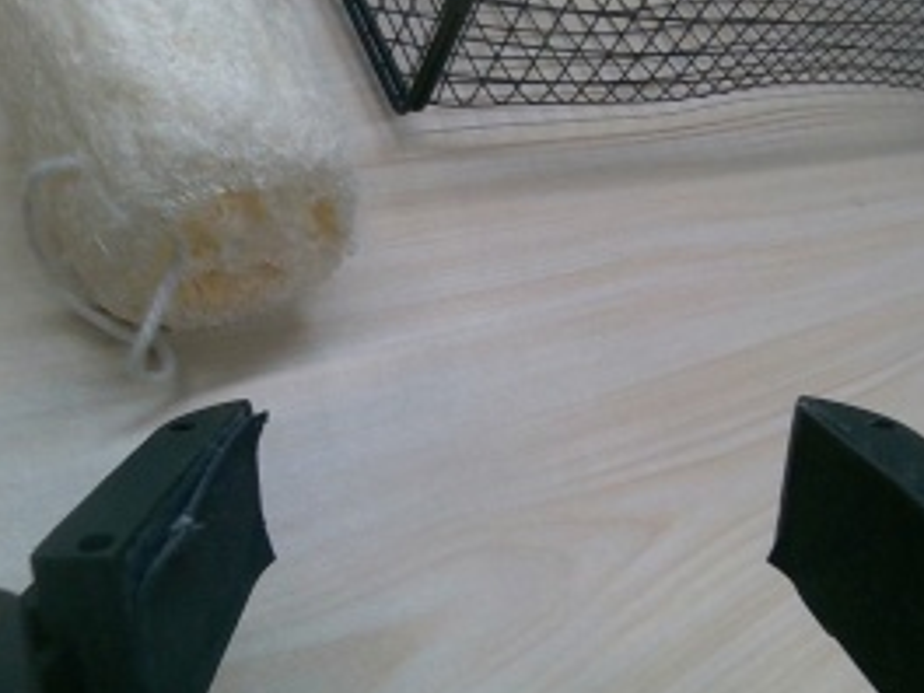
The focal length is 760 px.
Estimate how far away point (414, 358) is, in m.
0.191
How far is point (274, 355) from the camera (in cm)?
17.7
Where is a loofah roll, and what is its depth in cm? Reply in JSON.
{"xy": [145, 71], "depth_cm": 12.5}
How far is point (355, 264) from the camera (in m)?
0.196
